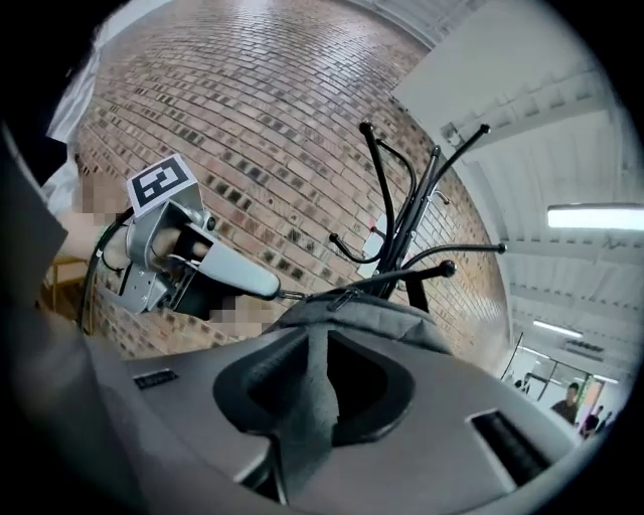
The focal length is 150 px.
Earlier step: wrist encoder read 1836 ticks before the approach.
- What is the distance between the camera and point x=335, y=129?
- 23.6 inches
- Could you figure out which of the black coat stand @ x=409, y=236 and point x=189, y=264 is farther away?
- the black coat stand @ x=409, y=236
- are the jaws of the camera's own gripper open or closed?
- looks open
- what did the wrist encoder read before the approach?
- 1836 ticks
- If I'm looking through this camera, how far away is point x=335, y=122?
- 23.5 inches
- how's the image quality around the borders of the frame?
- The fisheye lens distorts the view and the corners go dark.
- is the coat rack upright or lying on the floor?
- upright
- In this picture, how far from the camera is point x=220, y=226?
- 20.4 inches
